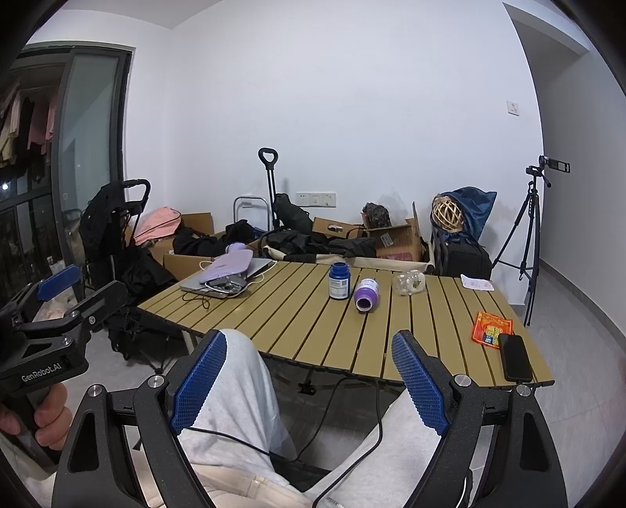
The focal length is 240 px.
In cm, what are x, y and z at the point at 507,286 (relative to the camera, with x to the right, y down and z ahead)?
(128.2, 14.4, 116.1)

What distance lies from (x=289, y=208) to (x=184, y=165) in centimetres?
107.8

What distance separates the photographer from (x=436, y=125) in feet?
3.407

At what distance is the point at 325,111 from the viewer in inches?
47.72

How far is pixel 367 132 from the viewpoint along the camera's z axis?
1.187 meters

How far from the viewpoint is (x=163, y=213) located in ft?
5.129

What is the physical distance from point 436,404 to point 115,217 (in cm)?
136.9

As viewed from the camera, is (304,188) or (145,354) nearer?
(145,354)

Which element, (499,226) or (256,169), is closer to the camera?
(499,226)

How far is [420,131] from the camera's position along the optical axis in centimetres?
108.6

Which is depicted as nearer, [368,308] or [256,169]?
[368,308]

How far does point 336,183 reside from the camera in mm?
1352

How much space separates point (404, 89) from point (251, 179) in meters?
1.127

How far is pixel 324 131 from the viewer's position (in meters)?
1.261

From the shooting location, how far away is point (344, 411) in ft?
2.653

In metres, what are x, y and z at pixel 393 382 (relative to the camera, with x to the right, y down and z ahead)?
(0.151, 0.213, 0.376)

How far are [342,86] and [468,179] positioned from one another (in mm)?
898

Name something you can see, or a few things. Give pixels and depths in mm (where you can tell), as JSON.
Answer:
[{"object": "clear glass jar", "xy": [409, 283]}, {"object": "slatted table", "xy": [297, 336], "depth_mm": 522}, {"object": "blue bottle", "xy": [339, 281], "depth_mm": 650}, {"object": "phone", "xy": [515, 358]}, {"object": "laptop", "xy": [197, 285], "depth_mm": 746}, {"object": "orange packet", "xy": [491, 326], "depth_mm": 463}]
